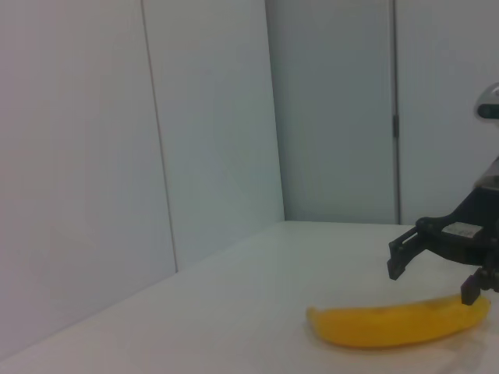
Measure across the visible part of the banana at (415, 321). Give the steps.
Actual size ≈ 17.9 cm
Edges: (314, 330), (485, 316)
Size in the image = √((485 − 314)² + (330 − 316)²) = 172 px
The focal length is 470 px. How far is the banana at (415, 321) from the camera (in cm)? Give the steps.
Distance = focal length × actual size ÷ size in the image = 470 × 17.9 ÷ 172 = 48.9 cm
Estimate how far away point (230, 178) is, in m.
0.881
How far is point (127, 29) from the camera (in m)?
0.661
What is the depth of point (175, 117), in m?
0.743
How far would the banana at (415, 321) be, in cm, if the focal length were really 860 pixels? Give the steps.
Distance = focal length × actual size ÷ size in the image = 860 × 17.9 ÷ 172 = 89.5 cm
